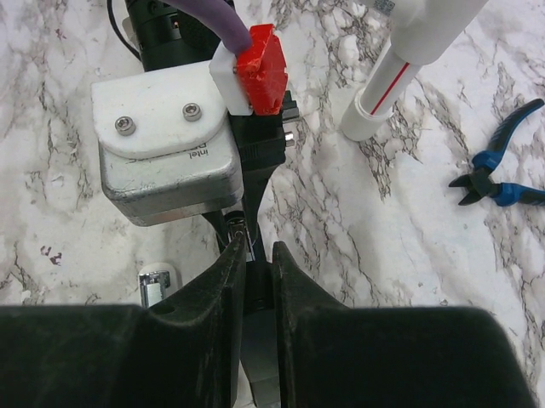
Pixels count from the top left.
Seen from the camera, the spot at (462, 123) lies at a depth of 340 mm.
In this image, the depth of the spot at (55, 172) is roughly 288 mm.
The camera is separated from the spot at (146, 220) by 113 mm.
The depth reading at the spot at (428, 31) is 177 mm.
